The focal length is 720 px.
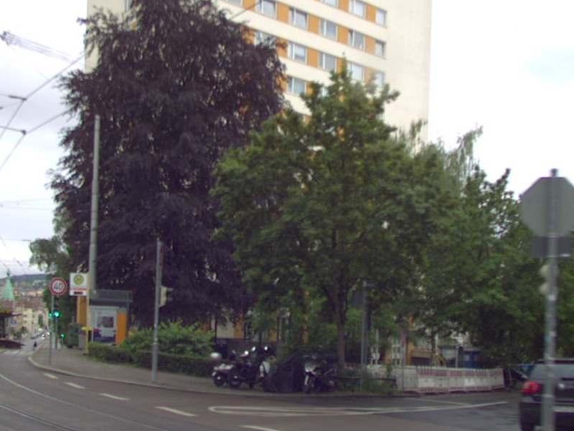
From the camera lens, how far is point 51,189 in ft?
149

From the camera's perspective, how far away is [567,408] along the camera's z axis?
1365 cm

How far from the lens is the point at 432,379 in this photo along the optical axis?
94.9 ft

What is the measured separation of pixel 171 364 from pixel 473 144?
119 feet

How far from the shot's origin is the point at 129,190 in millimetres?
42834

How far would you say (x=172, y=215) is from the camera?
35.8 meters

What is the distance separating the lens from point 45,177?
139 feet

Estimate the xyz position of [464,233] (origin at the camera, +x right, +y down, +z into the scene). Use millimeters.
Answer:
(9458, 981, 40158)

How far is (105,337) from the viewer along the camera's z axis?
2814cm

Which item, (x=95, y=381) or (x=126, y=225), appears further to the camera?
(x=126, y=225)

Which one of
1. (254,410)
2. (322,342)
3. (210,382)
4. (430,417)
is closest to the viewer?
(254,410)

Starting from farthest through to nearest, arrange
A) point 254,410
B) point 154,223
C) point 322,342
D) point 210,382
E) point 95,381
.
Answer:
1. point 154,223
2. point 322,342
3. point 210,382
4. point 95,381
5. point 254,410

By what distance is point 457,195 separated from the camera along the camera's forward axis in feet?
76.4

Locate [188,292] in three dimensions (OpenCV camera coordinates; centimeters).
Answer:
(-489, 369, 3535)

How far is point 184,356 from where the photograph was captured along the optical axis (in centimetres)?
2598

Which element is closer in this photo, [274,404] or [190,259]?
[274,404]

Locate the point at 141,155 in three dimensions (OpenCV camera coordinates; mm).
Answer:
(-7080, -2843, 34883)

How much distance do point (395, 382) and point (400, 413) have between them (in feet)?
25.4

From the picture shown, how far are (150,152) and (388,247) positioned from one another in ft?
54.2

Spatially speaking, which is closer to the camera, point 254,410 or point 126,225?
point 254,410

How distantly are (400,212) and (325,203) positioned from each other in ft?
7.21

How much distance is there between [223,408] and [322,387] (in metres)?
8.19

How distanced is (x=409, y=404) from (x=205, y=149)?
24.4 m
